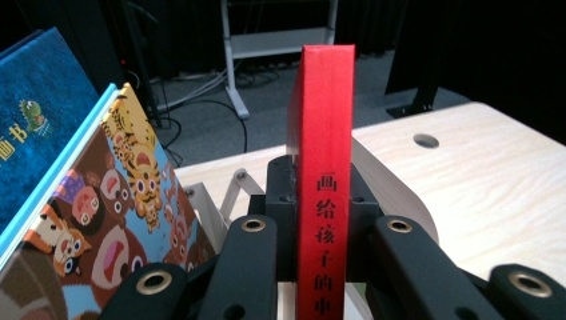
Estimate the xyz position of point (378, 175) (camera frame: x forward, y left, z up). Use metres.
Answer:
(0.264, -0.087, -0.014)

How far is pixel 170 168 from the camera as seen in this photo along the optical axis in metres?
0.223

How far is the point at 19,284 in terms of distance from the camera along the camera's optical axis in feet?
0.294

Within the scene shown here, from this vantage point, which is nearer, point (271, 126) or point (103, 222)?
point (103, 222)

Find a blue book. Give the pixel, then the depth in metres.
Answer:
(40, 114), 0.128 metres

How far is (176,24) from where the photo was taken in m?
1.980

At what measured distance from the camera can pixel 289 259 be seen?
8.1cm

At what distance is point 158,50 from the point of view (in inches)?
79.94

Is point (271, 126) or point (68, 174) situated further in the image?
point (271, 126)

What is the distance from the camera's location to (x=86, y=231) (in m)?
0.121

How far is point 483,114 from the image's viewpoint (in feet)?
2.174

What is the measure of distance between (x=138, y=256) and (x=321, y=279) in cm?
12.4

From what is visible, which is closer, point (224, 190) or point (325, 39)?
point (224, 190)

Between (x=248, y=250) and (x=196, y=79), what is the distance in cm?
238.3

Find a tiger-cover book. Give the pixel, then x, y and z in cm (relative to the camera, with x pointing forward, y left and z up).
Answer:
(106, 220), at (13.6, 8.3, -2.9)

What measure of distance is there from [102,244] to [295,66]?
2517mm

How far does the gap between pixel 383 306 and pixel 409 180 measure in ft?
1.523

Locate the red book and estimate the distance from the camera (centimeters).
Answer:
[326,154], 7.0 centimeters

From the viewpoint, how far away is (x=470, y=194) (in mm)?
469

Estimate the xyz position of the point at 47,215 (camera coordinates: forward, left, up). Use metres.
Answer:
(0.103, 0.085, -0.020)
